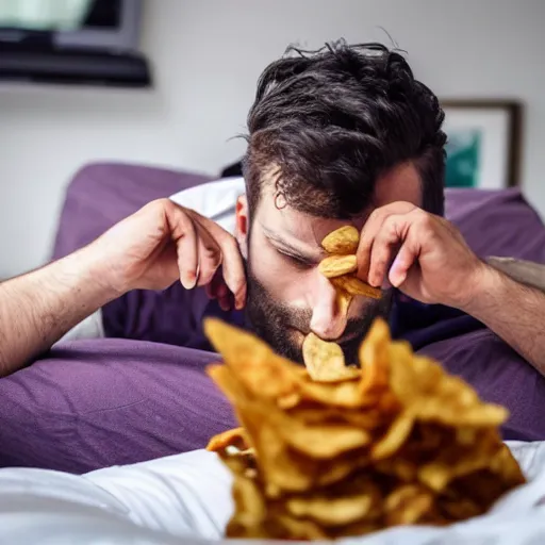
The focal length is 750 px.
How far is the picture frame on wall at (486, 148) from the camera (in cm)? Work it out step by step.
Opposite edges: (484, 98), (483, 188)
True span ≈ 14.5 cm
Span in pixels = sqrt((484 - 483)^2 + (188 - 98)^2) = 90 px
Depth = focal length * true span / span in pixels = 750 * 14.5 / 90 = 120.8 cm
